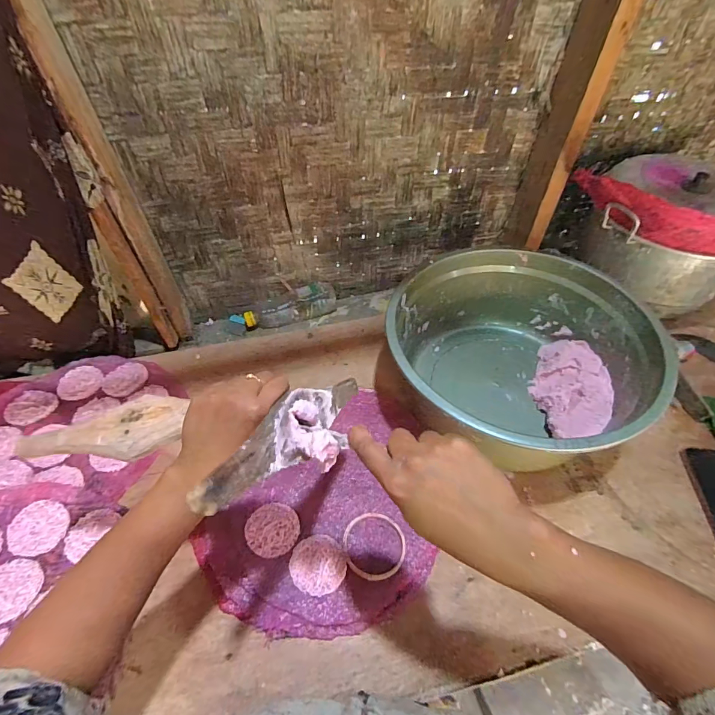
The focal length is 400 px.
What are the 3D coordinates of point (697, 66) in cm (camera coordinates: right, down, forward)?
(66.4, -56.7, 78.7)

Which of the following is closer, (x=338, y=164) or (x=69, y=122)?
(x=69, y=122)

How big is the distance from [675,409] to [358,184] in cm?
74.3

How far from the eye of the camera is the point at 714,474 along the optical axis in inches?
24.56

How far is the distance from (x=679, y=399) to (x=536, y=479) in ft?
1.097

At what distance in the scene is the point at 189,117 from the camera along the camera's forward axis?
69.1 centimetres

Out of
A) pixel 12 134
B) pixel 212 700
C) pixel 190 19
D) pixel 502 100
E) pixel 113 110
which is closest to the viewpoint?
pixel 212 700

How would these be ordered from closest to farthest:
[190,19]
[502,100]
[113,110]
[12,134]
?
[12,134]
[190,19]
[113,110]
[502,100]

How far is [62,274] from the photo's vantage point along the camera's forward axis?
27.68 inches

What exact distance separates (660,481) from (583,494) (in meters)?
0.129

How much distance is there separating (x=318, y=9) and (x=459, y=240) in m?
0.562

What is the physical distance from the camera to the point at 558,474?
25.32 inches

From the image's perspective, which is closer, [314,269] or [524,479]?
[524,479]

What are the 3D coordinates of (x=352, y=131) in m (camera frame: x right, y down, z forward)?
(-0.010, -0.431, 0.767)

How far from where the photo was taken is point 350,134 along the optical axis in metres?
0.770

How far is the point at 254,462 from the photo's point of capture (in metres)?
0.307

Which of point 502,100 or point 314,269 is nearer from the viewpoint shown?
point 502,100

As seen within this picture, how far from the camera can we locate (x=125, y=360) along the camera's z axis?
0.820 m

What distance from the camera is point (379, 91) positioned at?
28.38 inches

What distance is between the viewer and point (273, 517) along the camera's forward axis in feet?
1.960

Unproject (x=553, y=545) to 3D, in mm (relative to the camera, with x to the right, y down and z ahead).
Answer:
(132, 127, 271)

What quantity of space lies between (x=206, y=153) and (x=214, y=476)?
2.233ft

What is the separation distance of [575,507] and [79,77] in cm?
98.9
